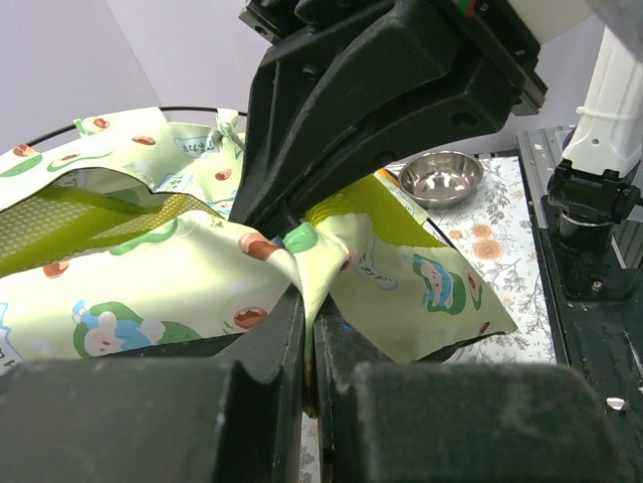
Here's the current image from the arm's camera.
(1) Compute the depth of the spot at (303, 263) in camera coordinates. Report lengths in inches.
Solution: 4.7 inches
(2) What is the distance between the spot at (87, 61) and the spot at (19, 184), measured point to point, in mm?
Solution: 571 millimetres
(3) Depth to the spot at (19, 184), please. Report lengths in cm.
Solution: 28.4 centimetres
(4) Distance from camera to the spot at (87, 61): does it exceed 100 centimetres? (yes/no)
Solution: No
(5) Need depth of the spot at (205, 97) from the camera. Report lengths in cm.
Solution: 85.1 centimetres
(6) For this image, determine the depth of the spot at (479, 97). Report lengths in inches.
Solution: 4.3 inches
